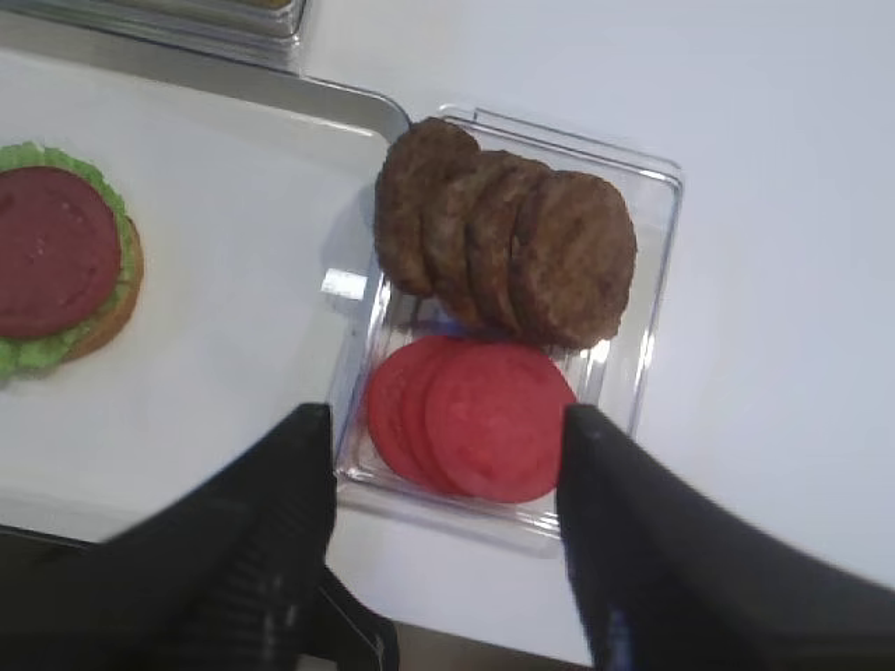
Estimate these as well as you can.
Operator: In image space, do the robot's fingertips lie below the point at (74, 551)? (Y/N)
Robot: N
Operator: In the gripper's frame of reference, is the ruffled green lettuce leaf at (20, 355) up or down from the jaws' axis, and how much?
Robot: 6.9cm down
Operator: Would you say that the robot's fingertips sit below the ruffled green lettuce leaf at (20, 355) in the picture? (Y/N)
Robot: Y
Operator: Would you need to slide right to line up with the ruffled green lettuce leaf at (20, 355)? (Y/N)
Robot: N
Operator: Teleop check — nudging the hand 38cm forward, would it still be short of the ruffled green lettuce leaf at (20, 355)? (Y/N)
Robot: N
